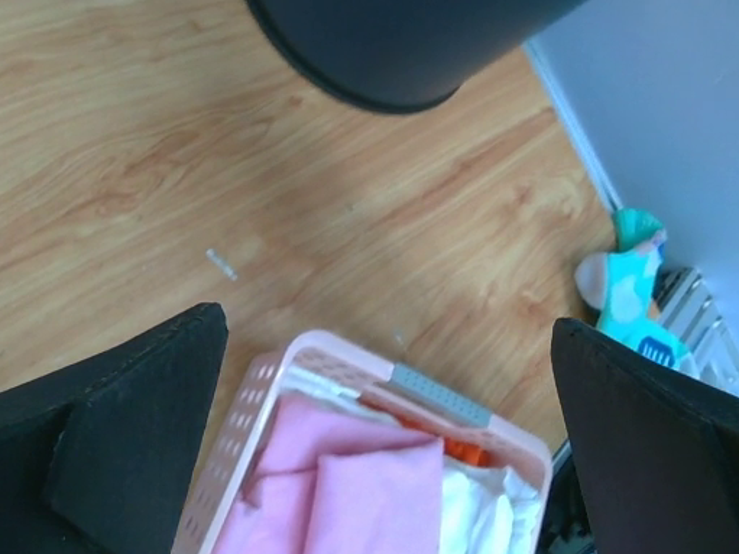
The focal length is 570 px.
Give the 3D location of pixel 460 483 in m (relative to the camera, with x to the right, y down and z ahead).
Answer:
(0.062, 0.139, 0.384)

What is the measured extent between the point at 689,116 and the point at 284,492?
0.523 metres

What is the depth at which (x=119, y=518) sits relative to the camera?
0.319ft

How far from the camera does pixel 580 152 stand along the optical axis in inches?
22.74

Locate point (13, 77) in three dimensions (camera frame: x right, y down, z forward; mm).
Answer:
(-206, -115, 325)

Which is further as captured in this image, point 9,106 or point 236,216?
point 236,216

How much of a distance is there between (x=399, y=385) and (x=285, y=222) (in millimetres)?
144

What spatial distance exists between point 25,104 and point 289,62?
0.177 meters

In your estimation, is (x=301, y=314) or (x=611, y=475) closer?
(x=611, y=475)

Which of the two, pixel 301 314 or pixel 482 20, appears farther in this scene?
pixel 301 314

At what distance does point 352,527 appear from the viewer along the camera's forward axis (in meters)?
0.312

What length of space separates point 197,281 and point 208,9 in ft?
0.630

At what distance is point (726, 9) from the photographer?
477 mm

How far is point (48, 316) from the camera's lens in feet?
1.051

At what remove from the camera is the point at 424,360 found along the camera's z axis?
444mm

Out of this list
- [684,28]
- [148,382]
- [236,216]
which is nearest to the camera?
[148,382]

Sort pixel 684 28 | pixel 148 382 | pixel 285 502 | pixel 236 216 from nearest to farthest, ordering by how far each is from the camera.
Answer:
pixel 148 382 → pixel 285 502 → pixel 236 216 → pixel 684 28

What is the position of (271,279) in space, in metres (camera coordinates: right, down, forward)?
(-0.067, 0.002, 0.389)

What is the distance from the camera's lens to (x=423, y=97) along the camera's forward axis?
17.85 inches

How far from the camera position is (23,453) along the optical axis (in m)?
0.072

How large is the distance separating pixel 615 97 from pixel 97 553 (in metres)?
0.636

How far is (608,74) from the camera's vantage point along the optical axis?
22.93 inches

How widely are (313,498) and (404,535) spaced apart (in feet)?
0.191
